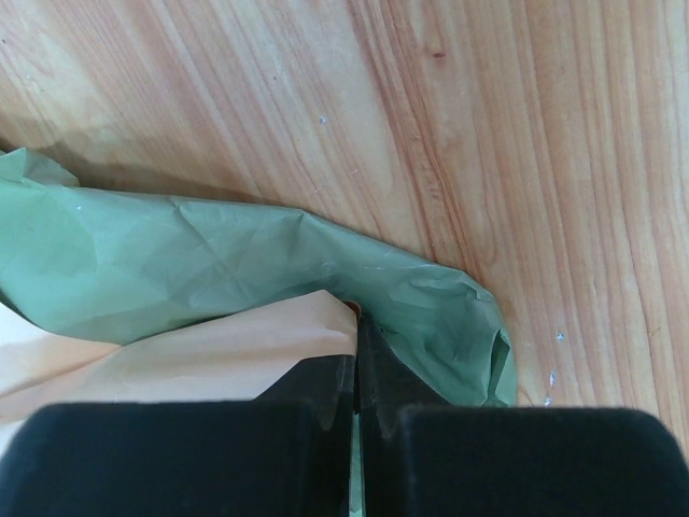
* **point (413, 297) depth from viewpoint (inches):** 5.2
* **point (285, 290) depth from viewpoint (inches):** 5.8
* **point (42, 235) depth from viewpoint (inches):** 6.8
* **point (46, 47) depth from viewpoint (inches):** 5.5
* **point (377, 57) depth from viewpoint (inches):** 3.9
